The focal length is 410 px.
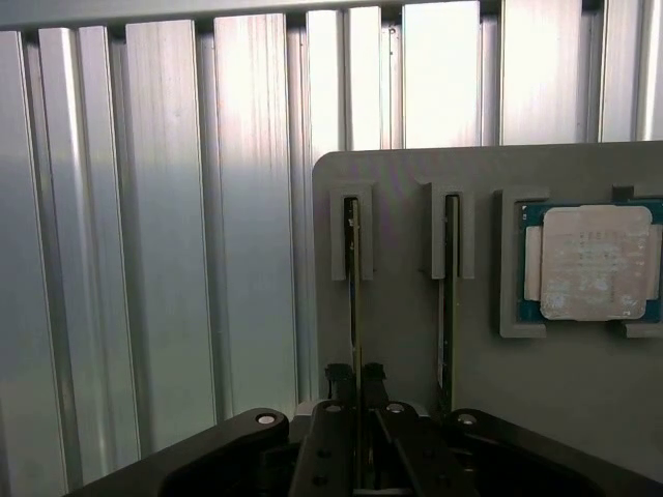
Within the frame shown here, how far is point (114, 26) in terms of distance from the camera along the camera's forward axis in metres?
0.179

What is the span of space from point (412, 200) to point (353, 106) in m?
0.048

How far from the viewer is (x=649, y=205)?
0.468ft

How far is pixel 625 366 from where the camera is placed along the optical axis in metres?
0.161

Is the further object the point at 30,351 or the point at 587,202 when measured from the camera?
the point at 30,351

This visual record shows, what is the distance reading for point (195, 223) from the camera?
184 mm

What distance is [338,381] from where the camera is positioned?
0.138 metres

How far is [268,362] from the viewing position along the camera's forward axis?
0.613ft

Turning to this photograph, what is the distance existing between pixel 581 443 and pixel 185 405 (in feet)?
0.572

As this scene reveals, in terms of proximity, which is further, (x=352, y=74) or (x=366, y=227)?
(x=352, y=74)

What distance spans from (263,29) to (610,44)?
140mm

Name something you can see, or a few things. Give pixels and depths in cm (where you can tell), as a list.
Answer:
- processor chip (593, 261): 14.5 cm
- ram (355, 280)

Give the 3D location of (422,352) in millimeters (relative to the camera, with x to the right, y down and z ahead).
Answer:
(38, 41, 167)

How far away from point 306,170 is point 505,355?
11.3cm

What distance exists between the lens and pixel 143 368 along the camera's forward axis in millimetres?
192

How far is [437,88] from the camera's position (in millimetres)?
167

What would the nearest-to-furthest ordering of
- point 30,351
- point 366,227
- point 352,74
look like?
point 366,227 → point 352,74 → point 30,351

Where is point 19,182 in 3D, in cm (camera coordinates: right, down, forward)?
(-14.5, -3.3, 18.7)
